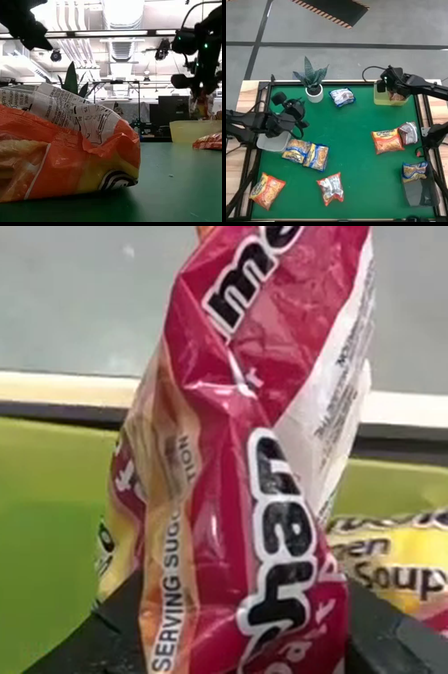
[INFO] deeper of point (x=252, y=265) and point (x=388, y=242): Point (x=388, y=242)
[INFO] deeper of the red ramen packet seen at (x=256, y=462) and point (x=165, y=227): Point (x=165, y=227)
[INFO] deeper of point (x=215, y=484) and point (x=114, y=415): Point (x=114, y=415)
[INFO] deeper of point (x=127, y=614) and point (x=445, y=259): Point (x=445, y=259)
